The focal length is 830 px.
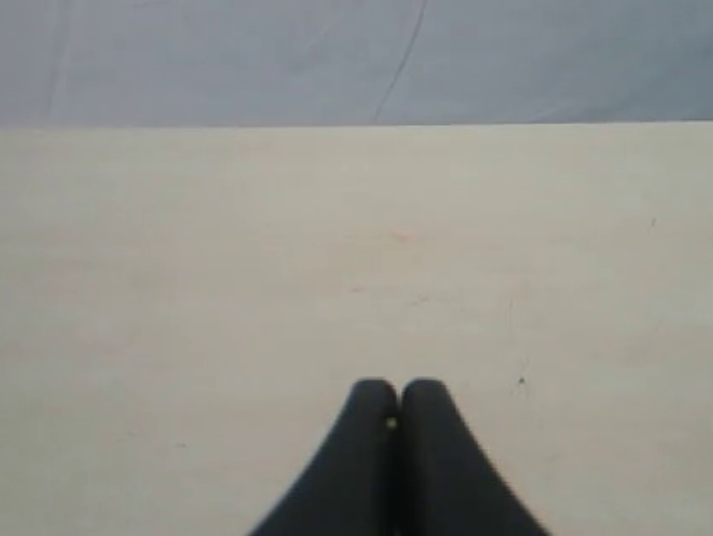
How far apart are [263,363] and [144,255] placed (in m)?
0.145

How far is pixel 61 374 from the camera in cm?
44.2

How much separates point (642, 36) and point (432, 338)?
463 mm

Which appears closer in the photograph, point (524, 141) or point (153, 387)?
point (153, 387)

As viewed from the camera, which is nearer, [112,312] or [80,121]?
[112,312]

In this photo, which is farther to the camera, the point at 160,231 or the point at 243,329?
the point at 160,231

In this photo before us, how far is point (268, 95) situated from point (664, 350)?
19.44 inches

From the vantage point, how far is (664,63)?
30.41 inches

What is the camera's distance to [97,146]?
691mm

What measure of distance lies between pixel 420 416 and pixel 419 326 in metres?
0.353

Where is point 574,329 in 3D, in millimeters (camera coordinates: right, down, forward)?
(117, 33, 446)

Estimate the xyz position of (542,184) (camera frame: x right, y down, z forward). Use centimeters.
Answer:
(13.4, -6.0, 59.1)

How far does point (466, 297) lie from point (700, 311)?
5.02 inches

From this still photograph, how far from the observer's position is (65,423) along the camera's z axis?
1.347ft

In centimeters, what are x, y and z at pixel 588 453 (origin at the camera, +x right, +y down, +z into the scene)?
(10.3, 8.2, 37.3)

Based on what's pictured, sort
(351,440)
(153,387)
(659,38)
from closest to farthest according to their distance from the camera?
(351,440) < (153,387) < (659,38)

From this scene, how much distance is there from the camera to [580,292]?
474mm

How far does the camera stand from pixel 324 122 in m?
0.818

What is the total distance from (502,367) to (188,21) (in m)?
0.498

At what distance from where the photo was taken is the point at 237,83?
0.797m

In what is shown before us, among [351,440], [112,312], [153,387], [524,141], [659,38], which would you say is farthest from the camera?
[659,38]

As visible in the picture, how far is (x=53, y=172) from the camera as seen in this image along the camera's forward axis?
653mm

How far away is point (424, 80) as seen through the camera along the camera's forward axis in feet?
2.601
